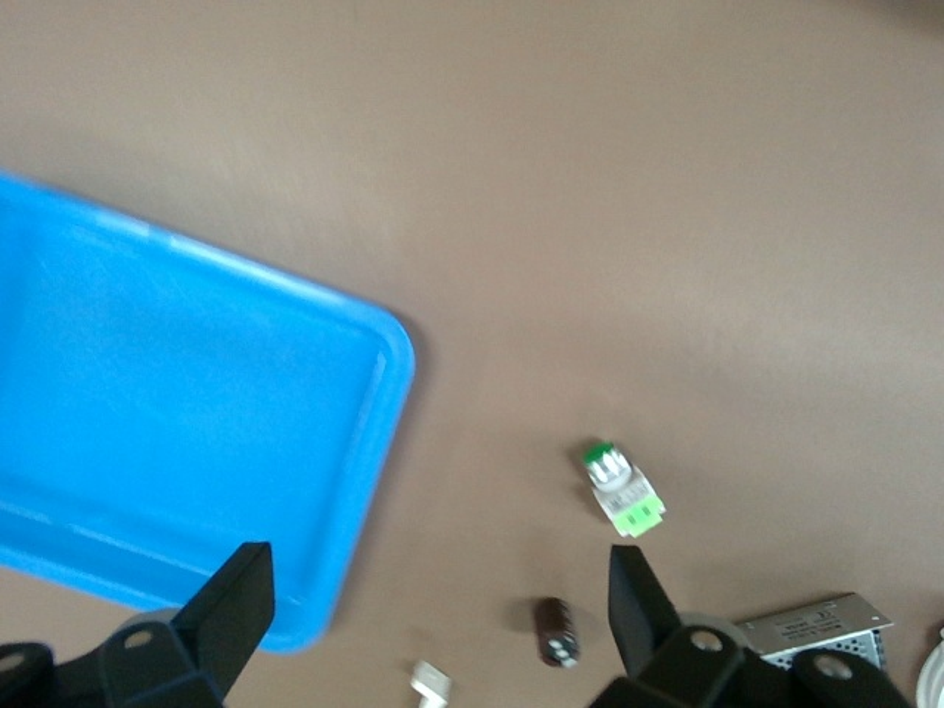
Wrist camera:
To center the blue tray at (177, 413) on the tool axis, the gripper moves 21 cm to the left and 0 cm up.
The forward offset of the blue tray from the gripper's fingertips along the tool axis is 25 cm.
